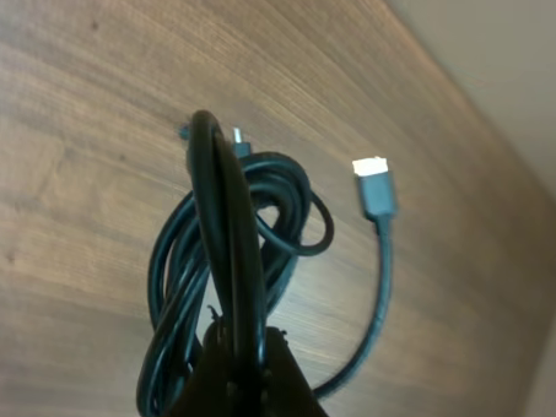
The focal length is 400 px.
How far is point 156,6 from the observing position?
0.288 meters

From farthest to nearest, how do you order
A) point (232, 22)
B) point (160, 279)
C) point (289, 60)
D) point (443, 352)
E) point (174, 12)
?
1. point (443, 352)
2. point (289, 60)
3. point (232, 22)
4. point (174, 12)
5. point (160, 279)

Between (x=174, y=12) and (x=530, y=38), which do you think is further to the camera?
(x=530, y=38)

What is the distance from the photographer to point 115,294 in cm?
30.0

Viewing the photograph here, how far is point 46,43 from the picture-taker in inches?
9.82

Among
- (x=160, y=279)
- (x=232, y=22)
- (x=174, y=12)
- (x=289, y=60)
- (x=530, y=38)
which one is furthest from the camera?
(x=530, y=38)

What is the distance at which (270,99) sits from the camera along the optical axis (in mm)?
360

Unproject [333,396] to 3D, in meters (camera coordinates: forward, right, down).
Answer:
(0.469, 0.064, 0.220)

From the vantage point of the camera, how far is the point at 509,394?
0.763 metres

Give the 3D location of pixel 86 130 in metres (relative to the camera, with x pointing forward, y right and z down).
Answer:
(0.271, -0.135, -0.055)

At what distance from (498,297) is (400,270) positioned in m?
0.278

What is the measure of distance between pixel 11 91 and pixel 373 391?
50.3 cm

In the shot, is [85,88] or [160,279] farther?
[85,88]

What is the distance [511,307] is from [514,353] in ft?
0.342

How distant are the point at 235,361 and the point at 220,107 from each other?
284 millimetres

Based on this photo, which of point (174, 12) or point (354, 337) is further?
point (354, 337)

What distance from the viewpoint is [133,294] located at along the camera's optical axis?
30.8cm

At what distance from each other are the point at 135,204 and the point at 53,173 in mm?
62

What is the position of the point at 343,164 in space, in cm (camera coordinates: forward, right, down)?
(42.5, 6.8, -4.6)

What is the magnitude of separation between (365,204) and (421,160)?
0.359ft

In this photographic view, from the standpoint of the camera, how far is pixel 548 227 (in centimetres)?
75.6

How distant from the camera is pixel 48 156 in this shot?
0.259 meters

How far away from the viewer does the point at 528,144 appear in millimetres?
613
